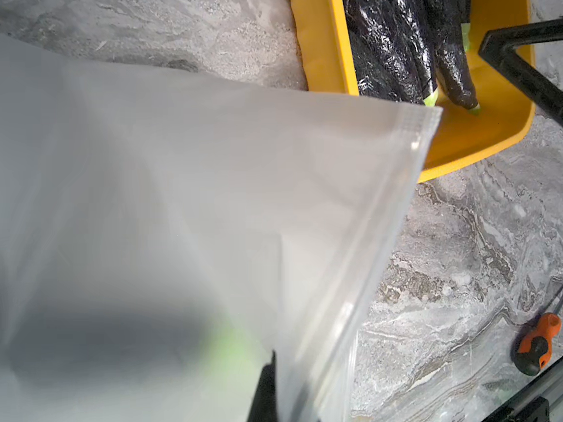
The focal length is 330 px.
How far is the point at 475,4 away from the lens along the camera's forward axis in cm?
31.8

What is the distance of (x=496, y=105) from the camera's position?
0.336 metres

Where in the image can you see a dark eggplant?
(108,344)

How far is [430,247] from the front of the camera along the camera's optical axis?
0.362 m

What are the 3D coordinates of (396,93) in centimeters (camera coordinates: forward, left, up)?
(28.7, -10.2, 9.8)

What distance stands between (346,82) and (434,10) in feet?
0.493

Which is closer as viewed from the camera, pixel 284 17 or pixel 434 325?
pixel 284 17

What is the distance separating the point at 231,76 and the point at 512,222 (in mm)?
425

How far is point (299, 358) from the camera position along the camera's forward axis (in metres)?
0.091

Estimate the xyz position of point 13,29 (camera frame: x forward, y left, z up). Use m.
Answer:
(0.176, 0.144, 0.091)

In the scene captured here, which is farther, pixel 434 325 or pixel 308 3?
pixel 434 325

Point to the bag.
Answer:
(229, 206)

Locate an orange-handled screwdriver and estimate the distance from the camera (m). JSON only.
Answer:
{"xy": [536, 344], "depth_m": 0.448}

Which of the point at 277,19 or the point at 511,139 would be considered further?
the point at 511,139

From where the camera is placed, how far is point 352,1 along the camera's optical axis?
0.819ft

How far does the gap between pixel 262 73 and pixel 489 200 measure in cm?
34.0

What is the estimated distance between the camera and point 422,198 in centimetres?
35.1

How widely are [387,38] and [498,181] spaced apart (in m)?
0.273

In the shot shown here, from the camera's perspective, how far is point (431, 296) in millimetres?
367

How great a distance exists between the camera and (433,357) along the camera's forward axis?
0.375 m
